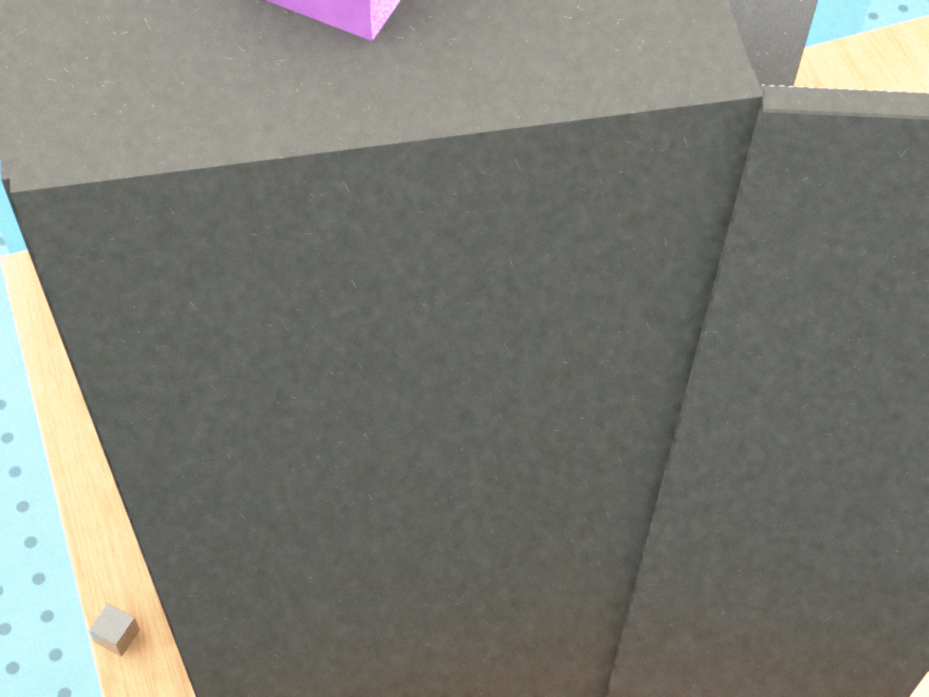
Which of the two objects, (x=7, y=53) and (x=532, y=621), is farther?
(x=532, y=621)

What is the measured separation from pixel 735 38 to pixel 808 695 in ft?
2.225

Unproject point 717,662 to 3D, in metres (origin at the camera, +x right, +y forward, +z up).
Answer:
(0.180, 1.148, -0.223)

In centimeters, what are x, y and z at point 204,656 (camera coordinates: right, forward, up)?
(-16.6, 103.2, -19.7)

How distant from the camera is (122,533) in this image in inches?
51.68

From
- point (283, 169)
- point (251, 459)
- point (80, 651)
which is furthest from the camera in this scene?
point (80, 651)

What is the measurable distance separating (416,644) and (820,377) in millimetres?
389

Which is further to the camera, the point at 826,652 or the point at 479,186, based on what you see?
the point at 826,652

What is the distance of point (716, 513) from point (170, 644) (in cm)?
51.2

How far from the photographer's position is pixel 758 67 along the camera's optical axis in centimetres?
118.7

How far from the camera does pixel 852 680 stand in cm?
116.6

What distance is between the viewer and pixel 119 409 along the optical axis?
0.758 metres

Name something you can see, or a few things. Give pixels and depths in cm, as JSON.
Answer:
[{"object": "block", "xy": [114, 630], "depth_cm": 124.2}]

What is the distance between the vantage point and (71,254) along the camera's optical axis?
0.650m

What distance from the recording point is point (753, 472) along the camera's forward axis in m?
0.900

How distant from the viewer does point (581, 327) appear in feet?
2.518

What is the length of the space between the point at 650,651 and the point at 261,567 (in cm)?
33.2

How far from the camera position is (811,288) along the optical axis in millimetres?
742
